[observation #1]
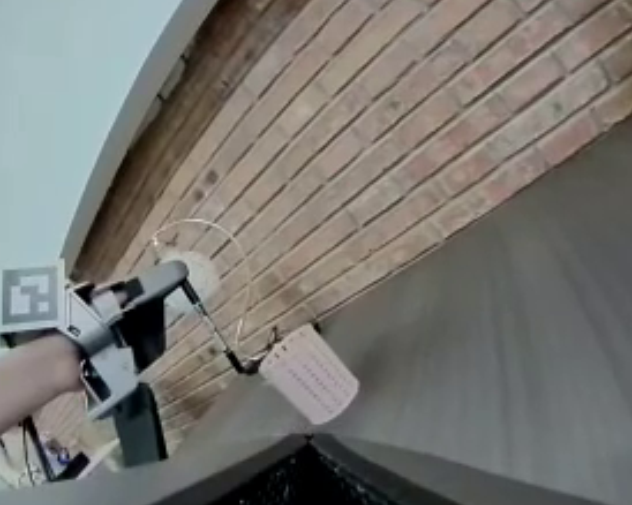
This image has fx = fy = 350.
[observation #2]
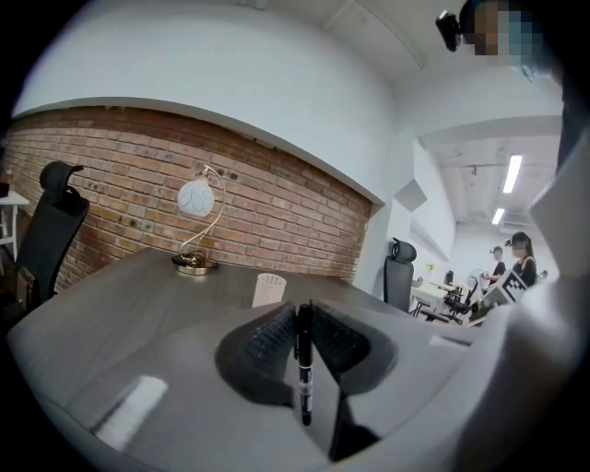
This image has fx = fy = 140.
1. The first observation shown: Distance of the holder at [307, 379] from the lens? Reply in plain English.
Measured from the camera, the holder at [307, 379] is 0.390 metres away.
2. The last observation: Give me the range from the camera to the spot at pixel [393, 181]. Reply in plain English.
The spot at pixel [393, 181] sits 0.949 metres from the camera.
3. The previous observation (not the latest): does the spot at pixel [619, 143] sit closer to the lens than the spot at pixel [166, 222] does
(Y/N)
Y
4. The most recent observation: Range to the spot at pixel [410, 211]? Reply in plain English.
The distance between the lens and the spot at pixel [410, 211] is 1.100 metres.
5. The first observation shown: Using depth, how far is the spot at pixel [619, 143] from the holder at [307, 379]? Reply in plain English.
Measured point to point, the spot at pixel [619, 143] and the holder at [307, 379] are 0.556 metres apart.
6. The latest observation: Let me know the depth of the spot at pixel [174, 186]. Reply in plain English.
The estimated depth of the spot at pixel [174, 186] from the camera is 0.515 metres.
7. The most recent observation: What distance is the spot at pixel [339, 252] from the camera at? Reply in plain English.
The spot at pixel [339, 252] has a depth from the camera of 0.994 metres.
